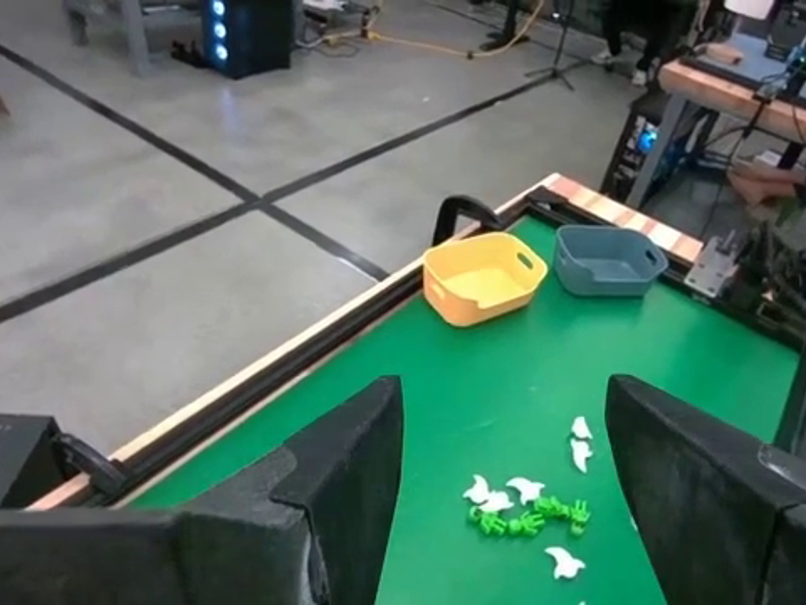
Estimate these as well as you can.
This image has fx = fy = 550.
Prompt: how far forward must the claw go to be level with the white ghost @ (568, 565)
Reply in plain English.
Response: To be level with the white ghost @ (568, 565), the gripper must still advance 283 mm.

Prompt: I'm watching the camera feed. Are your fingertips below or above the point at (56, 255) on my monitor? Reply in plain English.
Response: In the picture, the fingertips are below the point at (56, 255).

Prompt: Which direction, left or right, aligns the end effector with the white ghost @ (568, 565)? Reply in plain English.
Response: Relative to the gripper, the white ghost @ (568, 565) is on the right.

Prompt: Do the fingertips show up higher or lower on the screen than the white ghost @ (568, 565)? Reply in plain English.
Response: The fingertips are higher in the picture.

